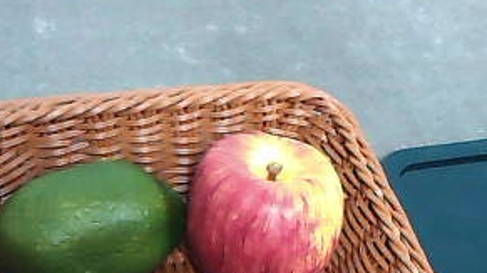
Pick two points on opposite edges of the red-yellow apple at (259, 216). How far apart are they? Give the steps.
Real span ≈ 6.7 cm
Edges: (189, 199), (337, 236)
Span in the image = √((337 - 189)² + (236 - 199)²) = 153 px
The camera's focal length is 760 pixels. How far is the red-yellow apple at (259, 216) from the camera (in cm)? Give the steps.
Distance = focal length · real span / span in the image = 760 · 6.7 / 153 = 33.3 cm
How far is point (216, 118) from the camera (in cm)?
37.6
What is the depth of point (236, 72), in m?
0.478
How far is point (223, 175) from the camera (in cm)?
32.3
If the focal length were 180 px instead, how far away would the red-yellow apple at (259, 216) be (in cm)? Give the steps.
Distance = focal length · real span / span in the image = 180 · 6.7 / 153 = 7.9 cm
